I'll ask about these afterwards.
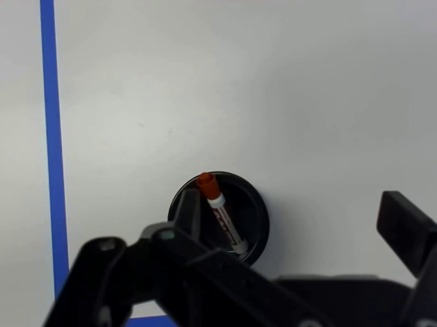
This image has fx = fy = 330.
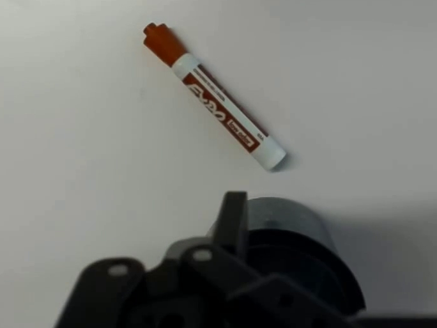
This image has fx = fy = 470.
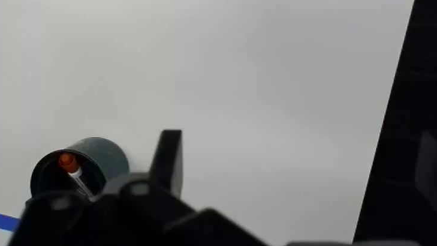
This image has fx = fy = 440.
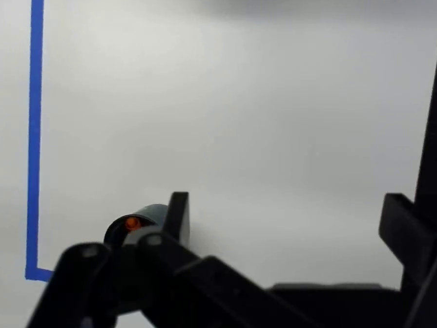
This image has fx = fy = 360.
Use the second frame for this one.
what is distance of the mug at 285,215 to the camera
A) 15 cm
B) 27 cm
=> B
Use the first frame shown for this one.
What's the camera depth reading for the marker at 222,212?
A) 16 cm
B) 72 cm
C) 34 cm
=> C
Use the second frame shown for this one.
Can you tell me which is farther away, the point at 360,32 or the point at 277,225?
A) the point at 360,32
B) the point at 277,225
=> A
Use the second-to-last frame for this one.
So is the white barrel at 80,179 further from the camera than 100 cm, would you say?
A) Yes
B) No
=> B
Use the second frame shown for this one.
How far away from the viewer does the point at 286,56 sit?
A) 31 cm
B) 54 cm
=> A
